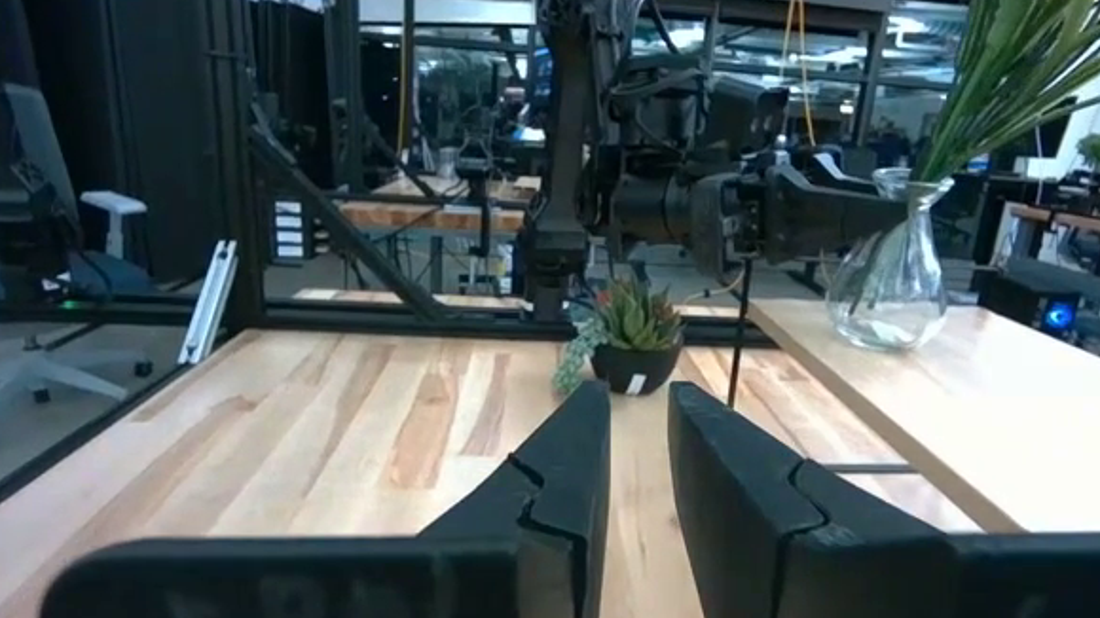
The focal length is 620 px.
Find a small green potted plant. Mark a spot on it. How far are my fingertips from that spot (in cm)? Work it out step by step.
Where the fingertips would meet: pixel (655, 414), depth ~ 10.9 cm
Small green potted plant: pixel (628, 338), depth ~ 59.5 cm
Ahead = object depth - fingertip depth = 59.5 - 10.9 = 48.6 cm
Right of the fingertips ~ 2.2 cm
Down from the fingertips ~ 1.0 cm
Straight-line distance = sqrt(ahead**2 + right**2 + down**2) = sqrt(48.6**2 + 2.2**2 + 1.0**2) = 48.7 cm
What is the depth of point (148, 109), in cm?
281.8
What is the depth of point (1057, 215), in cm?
311.6
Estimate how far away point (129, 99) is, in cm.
273.8
